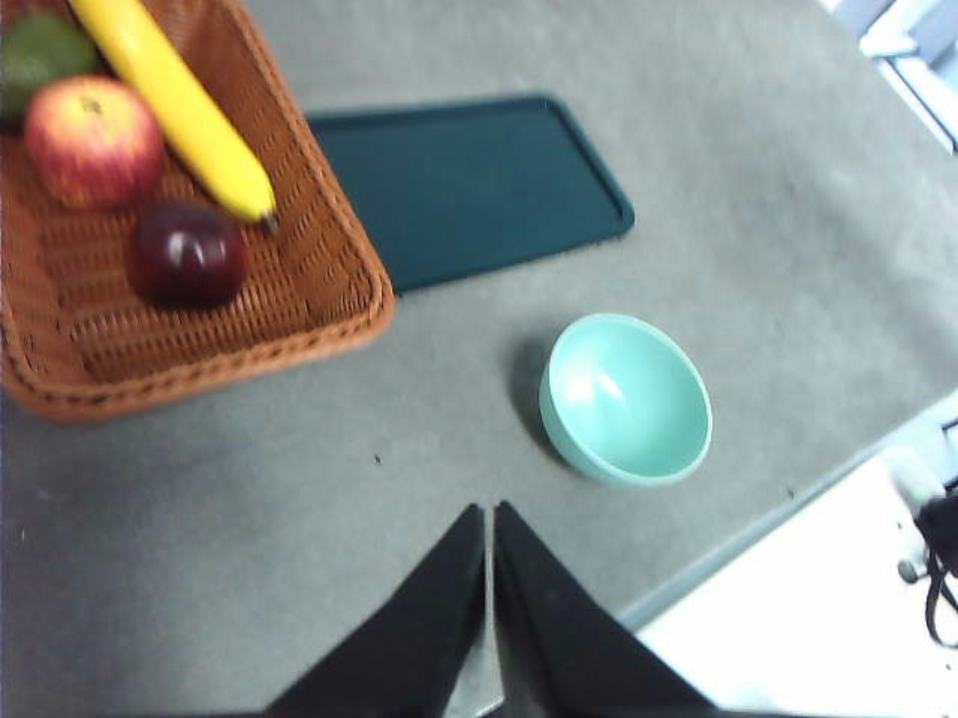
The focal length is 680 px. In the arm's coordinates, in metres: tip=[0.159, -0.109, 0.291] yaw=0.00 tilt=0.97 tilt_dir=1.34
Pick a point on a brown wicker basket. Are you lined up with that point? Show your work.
Brown wicker basket: pixel (322, 284)
Where the gripper would land, going straight down: (320, 703)
Offset right in the image ≈ -0.033 m
Offset up in the image ≈ 0.228 m
Image right, in the arm's axes = (cos(yaw), sin(yaw)) = (cos(0.00), sin(0.00)) = (1.000, 0.000)
Image up, in the arm's axes = (-sin(yaw), cos(yaw)) = (0.000, 1.000)
Move = offset right · image right + offset up · image up = -0.033 · (1.000, 0.000) + 0.228 · (0.000, 1.000) = (-0.033, 0.228) m
Target = tip + move = (0.159, -0.109) + (-0.033, 0.228) = (0.126, 0.119) m
Distance to move = √((-0.033)² + 0.228²) = 0.230 m
Lined up (within 0.02 m)? 0.230 ≥ 0.02, so no
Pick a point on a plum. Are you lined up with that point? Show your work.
Plum: pixel (184, 256)
Where the gripper would land, going straight down: (320, 703)
Offset right in the image ≈ -0.104 m
Offset up in the image ≈ 0.196 m
Image right, in the arm's axes = (cos(yaw), sin(yaw)) = (cos(0.00), sin(0.00)) = (1.000, 0.000)
Image up, in the arm's axes = (-sin(yaw), cos(yaw)) = (0.000, 1.000)
Move = offset right · image right + offset up · image up = -0.104 · (1.000, 0.000) + 0.196 · (0.000, 1.000) = (-0.104, 0.196) m
Target = tip + move = (0.159, -0.109) + (-0.104, 0.196) = (0.055, 0.087) m
Distance to move = √((-0.104)² + 0.196²) = 0.222 m
Lined up (within 0.02 m)? 0.222 ≥ 0.02, so no
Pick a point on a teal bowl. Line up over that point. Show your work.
Teal bowl: pixel (626, 400)
Where the gripper would land, going straight down: (320, 703)
Offset right in the image ≈ 0.194 m
Offset up in the image ≈ 0.204 m
Image right, in the arm's axes = (cos(yaw), sin(yaw)) = (cos(0.00), sin(0.00)) = (1.000, 0.000)
Image up, in the arm's axes = (-sin(yaw), cos(yaw)) = (0.000, 1.000)
Move = offset right · image right + offset up · image up = 0.194 · (1.000, 0.000) + 0.204 · (0.000, 1.000) = (0.194, 0.204) m
Target = tip + move = (0.159, -0.109) + (0.194, 0.204) = (0.353, 0.095) m
Distance to move = √(0.194² + 0.204²) = 0.282 m
Lined up already (within 0.02 m)? 0.282 ≥ 0.02, so no
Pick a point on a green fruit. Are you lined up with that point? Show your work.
Green fruit: pixel (42, 54)
Where the gripper would land, going straight down: (320, 703)
Offset right in the image ≈ -0.208 m
Offset up in the image ≈ 0.317 m
Image right, in the arm's axes = (cos(yaw), sin(yaw)) = (cos(0.00), sin(0.00)) = (1.000, 0.000)
Image up, in the arm's axes = (-sin(yaw), cos(yaw)) = (0.000, 1.000)
Move = offset right · image right + offset up · image up = -0.208 · (1.000, 0.000) + 0.317 · (0.000, 1.000) = (-0.208, 0.317) m
Target = tip + move = (0.159, -0.109) + (-0.208, 0.317) = (-0.049, 0.208) m
Distance to move = √((-0.208)² + 0.317²) = 0.379 m
Lined up (within 0.02 m)? 0.379 ≥ 0.02, so no
